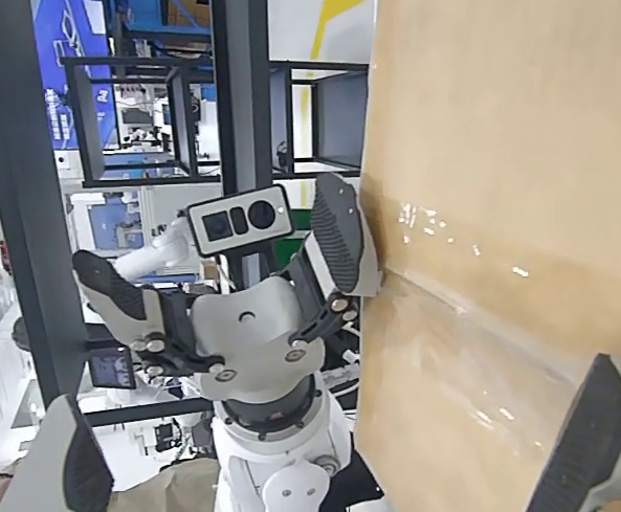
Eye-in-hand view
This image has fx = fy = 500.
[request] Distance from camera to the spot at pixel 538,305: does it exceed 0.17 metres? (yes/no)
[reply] no
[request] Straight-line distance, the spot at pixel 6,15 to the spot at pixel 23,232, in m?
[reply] about 0.294 metres
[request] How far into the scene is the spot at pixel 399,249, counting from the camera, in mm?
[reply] about 217 millimetres
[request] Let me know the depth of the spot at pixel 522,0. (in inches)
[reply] about 5.5 inches
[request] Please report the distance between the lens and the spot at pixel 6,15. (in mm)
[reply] about 721 millimetres
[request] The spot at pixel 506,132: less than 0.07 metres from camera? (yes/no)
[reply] no
